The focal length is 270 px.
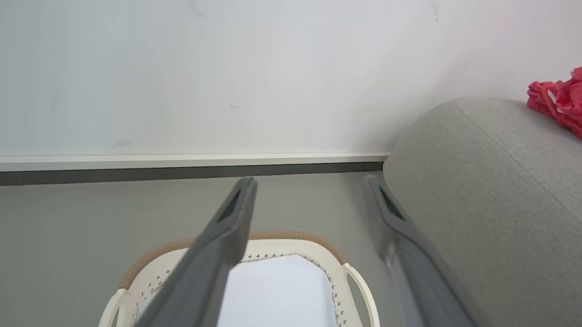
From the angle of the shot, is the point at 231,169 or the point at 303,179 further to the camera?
the point at 303,179

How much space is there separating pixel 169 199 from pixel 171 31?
1.106ft

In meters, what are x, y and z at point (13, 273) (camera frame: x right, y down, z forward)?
(-0.439, 0.175, 0.415)

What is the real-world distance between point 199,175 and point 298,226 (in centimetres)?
25.7

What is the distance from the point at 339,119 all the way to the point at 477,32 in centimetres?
34.5

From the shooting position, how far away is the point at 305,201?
2.162 ft

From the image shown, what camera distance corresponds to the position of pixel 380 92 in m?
0.60

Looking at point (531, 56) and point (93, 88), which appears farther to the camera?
point (531, 56)

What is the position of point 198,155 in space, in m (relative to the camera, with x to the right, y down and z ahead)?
(-0.201, -0.018, 0.592)

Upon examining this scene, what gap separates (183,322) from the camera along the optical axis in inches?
2.24

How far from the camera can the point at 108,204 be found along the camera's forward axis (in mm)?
539

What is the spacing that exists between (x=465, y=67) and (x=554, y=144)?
29.4cm

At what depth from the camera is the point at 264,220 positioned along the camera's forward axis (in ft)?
1.95

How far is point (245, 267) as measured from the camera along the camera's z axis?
42.0 centimetres

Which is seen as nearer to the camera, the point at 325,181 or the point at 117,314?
the point at 117,314

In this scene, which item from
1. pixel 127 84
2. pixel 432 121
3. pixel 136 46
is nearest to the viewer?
pixel 136 46

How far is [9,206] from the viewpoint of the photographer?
487mm

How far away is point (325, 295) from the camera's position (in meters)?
0.42

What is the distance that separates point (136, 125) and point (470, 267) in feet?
2.07

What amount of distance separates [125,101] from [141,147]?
10.8 centimetres

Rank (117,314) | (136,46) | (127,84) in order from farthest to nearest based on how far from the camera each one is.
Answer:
(127,84)
(136,46)
(117,314)

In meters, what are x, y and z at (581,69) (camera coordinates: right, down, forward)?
(0.472, -0.154, 0.388)

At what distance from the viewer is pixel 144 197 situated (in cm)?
56.9
